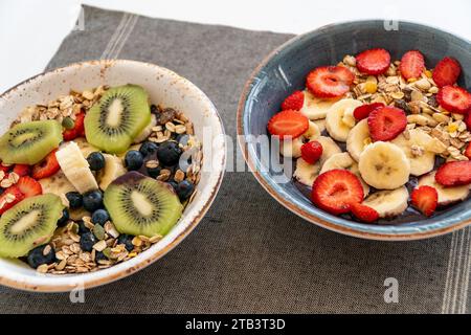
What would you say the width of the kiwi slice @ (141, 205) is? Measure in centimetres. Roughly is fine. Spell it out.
five centimetres

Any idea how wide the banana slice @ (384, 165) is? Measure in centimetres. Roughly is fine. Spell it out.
three centimetres

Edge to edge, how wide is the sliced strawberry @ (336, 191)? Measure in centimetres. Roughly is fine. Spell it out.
three centimetres

